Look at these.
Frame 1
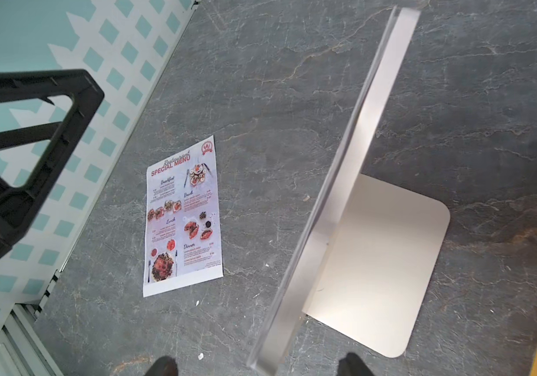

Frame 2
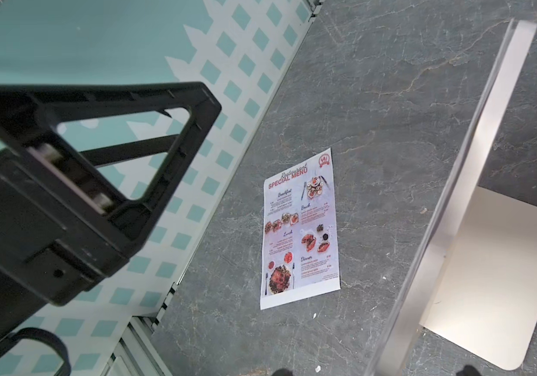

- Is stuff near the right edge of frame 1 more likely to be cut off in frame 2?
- yes
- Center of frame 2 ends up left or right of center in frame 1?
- left
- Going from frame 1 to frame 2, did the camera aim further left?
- yes
